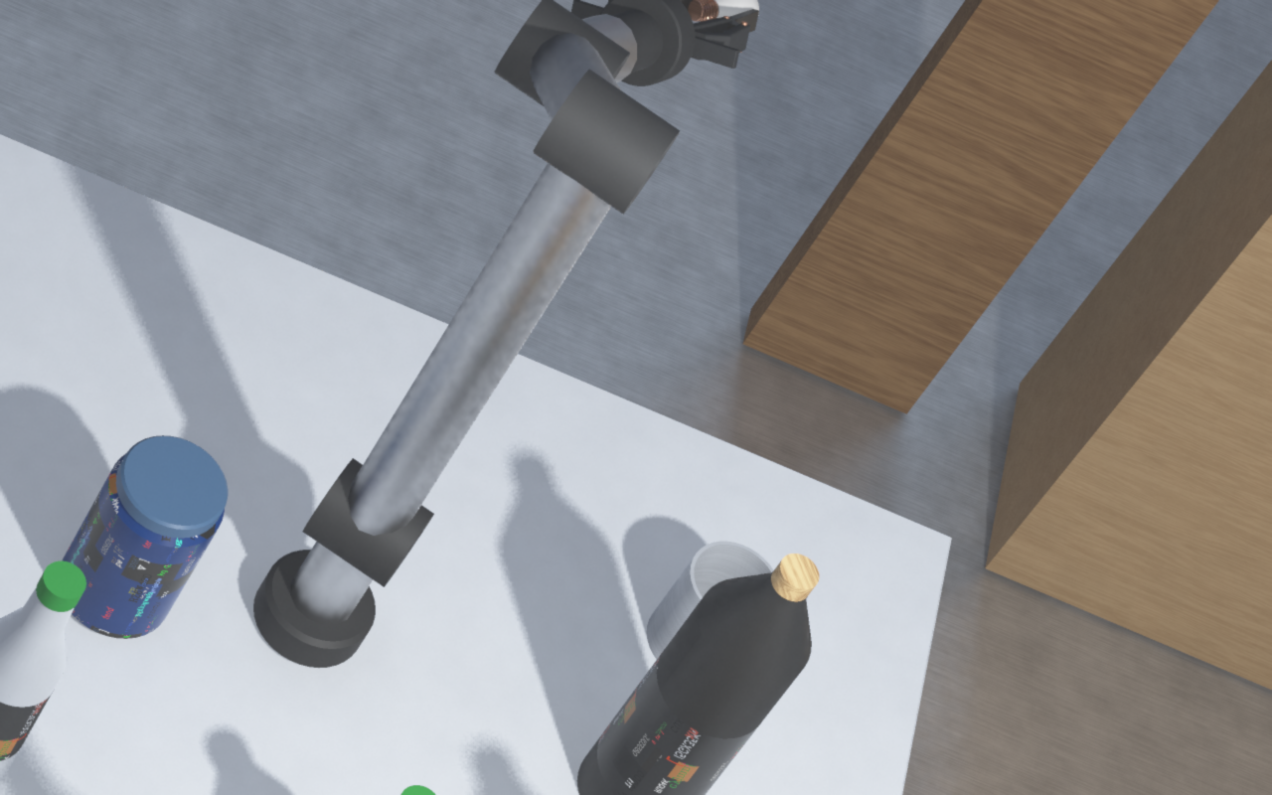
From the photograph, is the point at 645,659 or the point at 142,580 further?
the point at 645,659

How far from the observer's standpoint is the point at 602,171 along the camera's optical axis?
10.441 ft

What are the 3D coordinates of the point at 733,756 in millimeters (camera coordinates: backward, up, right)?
(-3607, -261, 71)

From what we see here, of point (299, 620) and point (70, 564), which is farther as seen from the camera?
point (299, 620)

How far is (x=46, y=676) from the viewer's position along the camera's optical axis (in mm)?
3375

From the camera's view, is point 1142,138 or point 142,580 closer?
point 142,580

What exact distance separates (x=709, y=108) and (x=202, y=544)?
1806 millimetres

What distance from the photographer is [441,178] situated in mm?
5031

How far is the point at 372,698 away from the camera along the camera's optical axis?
3658 millimetres

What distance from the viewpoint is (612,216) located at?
509.2 cm

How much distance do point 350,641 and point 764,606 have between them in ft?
1.114

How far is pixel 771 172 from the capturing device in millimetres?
5216

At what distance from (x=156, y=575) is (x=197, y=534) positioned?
50mm

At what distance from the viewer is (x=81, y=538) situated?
139.99 inches

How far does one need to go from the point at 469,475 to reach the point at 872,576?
340 millimetres

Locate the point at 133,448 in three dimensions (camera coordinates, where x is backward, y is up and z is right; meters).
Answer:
(-3.513, -0.036, -0.356)

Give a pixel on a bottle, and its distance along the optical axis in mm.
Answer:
[708,687], 3522 mm

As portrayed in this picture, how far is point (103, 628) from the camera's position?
3.583 meters
